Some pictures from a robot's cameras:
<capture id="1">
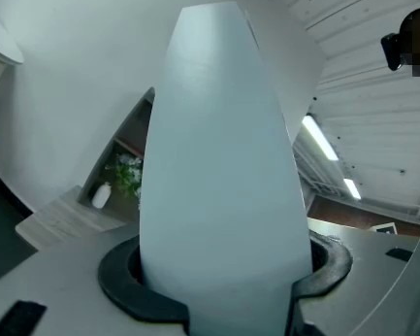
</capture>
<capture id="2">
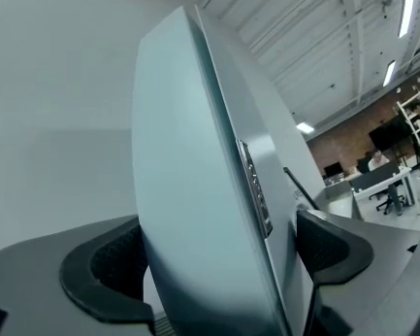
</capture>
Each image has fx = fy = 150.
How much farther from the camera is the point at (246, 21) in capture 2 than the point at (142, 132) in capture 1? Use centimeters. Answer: 26.7
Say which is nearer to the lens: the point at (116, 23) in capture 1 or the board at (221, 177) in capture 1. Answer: board at (221, 177) in capture 1
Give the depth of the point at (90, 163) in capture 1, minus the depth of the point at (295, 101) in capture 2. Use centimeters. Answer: -193.0
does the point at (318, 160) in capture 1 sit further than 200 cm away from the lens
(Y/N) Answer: Y
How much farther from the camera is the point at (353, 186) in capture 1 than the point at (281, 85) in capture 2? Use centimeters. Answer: 50.1
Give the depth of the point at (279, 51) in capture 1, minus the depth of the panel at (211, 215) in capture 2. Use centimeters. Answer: 79.2
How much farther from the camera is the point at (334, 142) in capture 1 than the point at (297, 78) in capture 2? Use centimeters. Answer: 37.0
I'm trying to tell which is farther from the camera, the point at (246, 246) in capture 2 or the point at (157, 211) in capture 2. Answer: point at (157, 211) in capture 2
